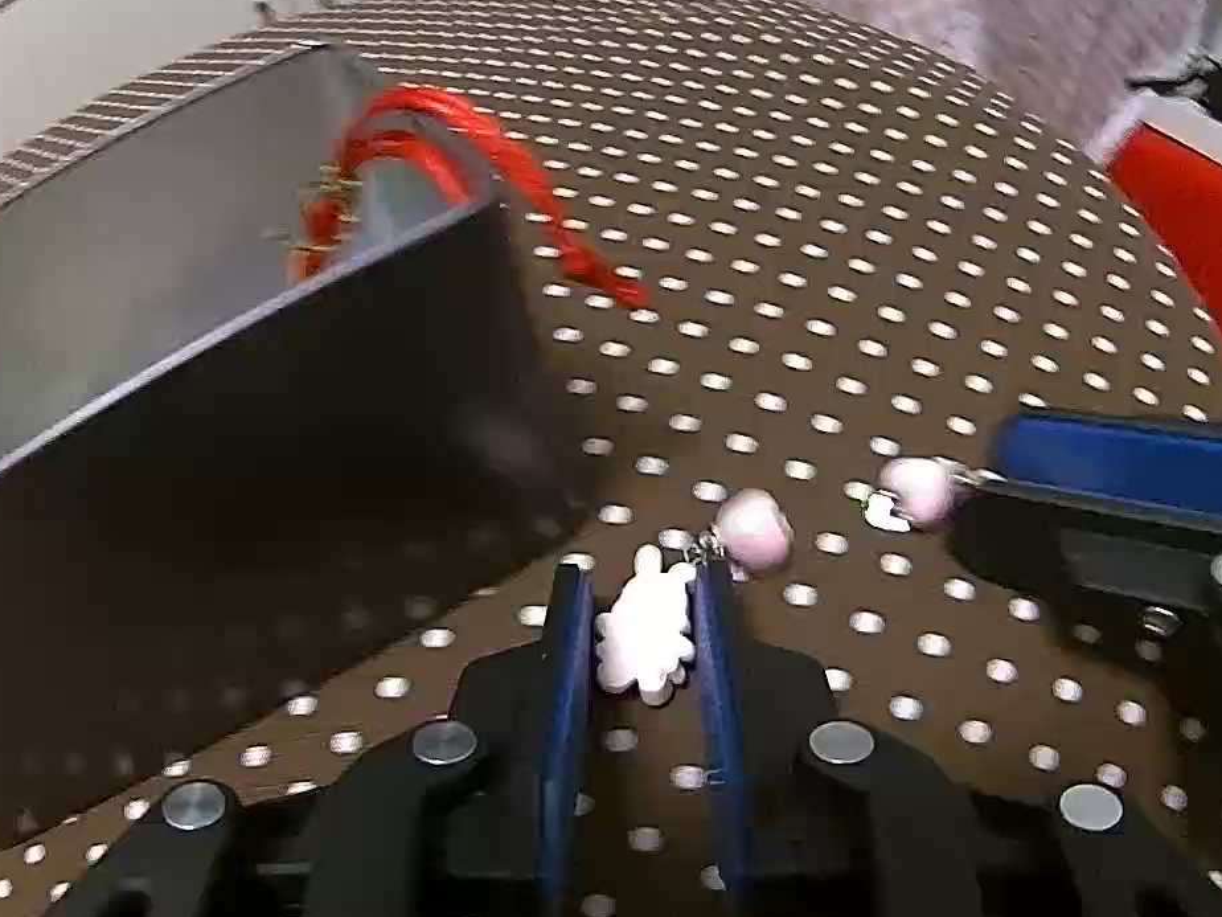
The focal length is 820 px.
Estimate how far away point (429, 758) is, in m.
0.074
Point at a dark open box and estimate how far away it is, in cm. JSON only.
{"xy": [109, 416], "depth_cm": 7.7}
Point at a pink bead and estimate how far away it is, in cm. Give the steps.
Position in the image: (754, 528)
Opposite edges: (729, 500), (779, 567)
Apparent size = sqrt((779 - 729)**2 + (567 - 500)**2) = 84 px
Actual size ~ 1.4 cm
Distance = focal length * actual size / apparent size = 820 * 1.4 / 84 = 13.7 cm
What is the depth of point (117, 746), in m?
0.103
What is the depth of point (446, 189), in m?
0.116
